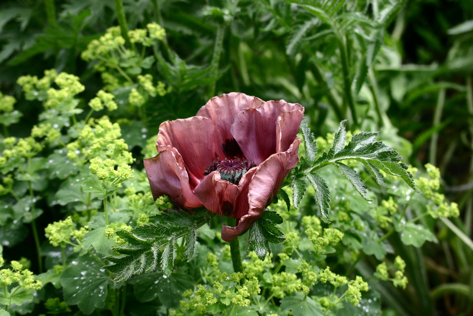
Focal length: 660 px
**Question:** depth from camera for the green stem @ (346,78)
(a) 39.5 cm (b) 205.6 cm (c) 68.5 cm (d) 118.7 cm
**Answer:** (c) 68.5 cm

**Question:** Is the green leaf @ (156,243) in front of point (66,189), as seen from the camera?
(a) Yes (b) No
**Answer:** (a) Yes

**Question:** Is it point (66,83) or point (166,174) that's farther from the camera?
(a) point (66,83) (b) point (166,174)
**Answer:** (a) point (66,83)

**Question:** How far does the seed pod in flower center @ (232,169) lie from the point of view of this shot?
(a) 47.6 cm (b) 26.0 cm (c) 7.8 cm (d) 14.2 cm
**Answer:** (a) 47.6 cm

